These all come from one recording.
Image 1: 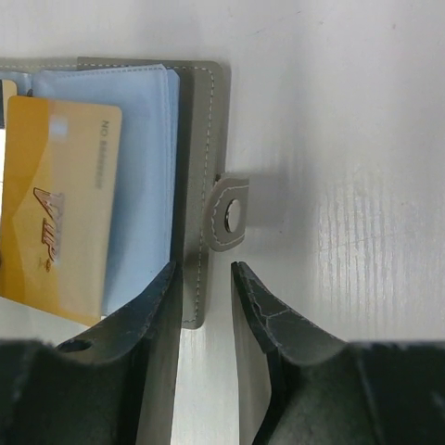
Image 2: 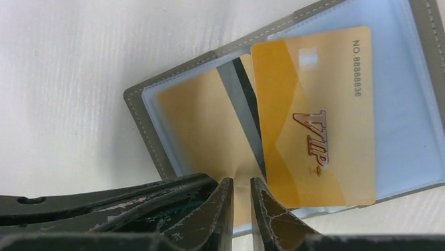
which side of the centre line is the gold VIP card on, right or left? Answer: right
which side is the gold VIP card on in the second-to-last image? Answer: left
